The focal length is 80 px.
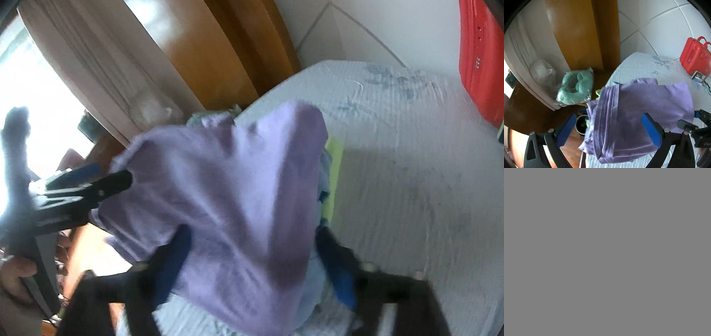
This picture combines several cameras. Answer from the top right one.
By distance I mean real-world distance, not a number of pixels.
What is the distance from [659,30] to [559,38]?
73.9 centimetres

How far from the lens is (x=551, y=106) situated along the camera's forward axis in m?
1.042

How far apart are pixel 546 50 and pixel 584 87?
708mm

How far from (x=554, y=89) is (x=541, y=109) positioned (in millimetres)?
438

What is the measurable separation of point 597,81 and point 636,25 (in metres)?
0.537

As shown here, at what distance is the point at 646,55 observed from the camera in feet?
1.517

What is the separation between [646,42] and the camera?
50.2cm

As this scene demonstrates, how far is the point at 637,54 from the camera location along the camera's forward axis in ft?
1.531

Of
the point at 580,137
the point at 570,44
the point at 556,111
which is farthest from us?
the point at 556,111

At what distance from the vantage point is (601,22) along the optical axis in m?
0.380

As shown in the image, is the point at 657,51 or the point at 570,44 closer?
the point at 570,44

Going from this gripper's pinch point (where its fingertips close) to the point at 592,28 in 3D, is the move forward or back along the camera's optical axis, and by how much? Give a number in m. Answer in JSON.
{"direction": "forward", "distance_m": 0.230}

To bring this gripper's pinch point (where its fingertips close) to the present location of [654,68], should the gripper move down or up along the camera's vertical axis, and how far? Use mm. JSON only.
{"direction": "up", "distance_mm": 157}

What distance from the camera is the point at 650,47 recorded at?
0.521 m

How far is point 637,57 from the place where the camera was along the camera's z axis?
0.449m

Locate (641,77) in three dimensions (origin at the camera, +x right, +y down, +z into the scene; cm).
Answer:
(15.8, -5.9, 35.4)

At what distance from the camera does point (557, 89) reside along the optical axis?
1.038 metres

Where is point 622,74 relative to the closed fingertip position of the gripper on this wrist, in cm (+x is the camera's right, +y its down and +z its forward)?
(6.8, -10.6, 24.1)

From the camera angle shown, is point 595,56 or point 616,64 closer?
point 595,56

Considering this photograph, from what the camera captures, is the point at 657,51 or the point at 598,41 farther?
the point at 657,51

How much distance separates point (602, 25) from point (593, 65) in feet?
1.056

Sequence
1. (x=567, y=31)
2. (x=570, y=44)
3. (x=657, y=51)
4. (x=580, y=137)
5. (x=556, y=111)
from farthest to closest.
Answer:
(x=556, y=111), (x=580, y=137), (x=657, y=51), (x=570, y=44), (x=567, y=31)

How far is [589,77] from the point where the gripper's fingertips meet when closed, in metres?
0.478

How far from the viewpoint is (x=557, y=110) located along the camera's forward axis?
123.4 cm

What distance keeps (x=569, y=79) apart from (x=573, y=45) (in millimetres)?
274

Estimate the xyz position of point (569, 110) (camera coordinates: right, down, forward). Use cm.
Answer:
(-67.2, 36.0, 122.1)

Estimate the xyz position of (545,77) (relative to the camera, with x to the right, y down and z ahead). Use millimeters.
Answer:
(-803, -159, 770)
